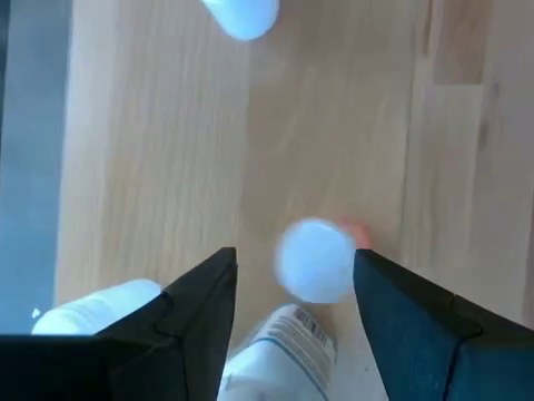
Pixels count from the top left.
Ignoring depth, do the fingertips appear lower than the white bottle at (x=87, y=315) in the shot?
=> No.
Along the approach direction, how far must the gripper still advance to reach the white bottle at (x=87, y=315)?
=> About 2.8 centimetres.
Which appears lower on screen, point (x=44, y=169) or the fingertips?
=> The fingertips.
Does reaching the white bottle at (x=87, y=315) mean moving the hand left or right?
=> Left.
